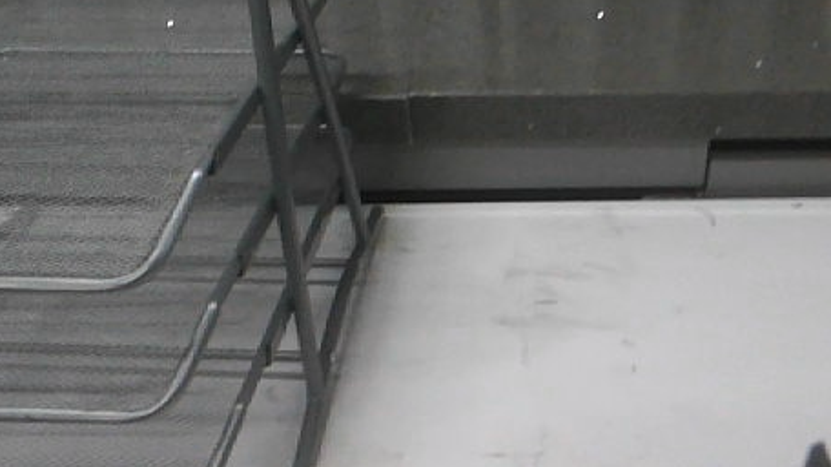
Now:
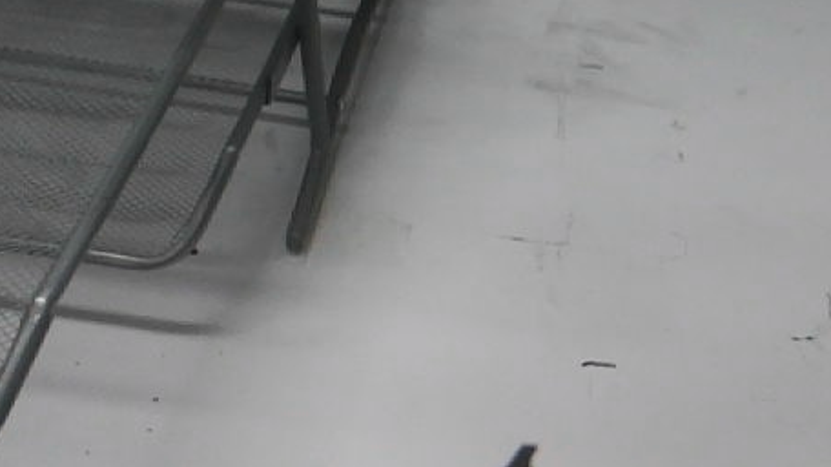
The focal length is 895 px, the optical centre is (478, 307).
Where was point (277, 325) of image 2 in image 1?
out of view
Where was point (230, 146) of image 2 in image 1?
[238, 404]
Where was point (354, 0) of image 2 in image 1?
[337, 271]
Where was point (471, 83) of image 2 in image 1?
[444, 327]
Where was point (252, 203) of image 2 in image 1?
[259, 452]
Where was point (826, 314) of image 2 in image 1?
out of view
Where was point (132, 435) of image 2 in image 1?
out of view
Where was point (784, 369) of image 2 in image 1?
out of view
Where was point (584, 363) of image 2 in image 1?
out of view
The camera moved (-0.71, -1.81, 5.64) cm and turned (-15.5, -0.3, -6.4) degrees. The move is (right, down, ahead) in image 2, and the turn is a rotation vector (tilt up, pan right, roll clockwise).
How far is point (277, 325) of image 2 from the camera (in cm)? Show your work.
Same point in image 1: out of view, so can't triangulate
Depth by eye ≈ 40.9 cm
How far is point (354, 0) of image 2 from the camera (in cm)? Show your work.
Same point in image 1: (337, 271)
Lens distortion: small
Corrected for the turn = (337, 271) rotated by (15.5, 0.3, 6.4) degrees = (354, 4)
Disparity in y = 4 - 0 = 4 px, too small to triangulate
Depth by eye ≈ 53.9 cm
